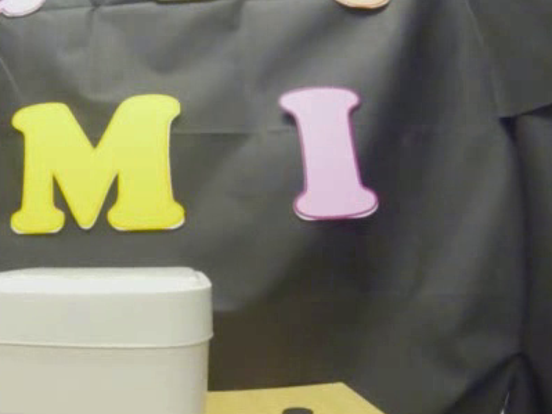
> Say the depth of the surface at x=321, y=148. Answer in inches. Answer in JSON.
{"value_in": 33.4}
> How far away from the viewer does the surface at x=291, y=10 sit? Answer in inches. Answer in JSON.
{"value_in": 36.2}
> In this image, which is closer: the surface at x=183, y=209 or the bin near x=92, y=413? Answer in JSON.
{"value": "bin near x=92, y=413"}
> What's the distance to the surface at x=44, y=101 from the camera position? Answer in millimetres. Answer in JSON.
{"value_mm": 807}
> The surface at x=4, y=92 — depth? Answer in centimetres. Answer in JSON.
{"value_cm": 79.1}
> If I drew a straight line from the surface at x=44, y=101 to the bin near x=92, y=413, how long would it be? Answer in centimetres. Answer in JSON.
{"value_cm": 76.3}
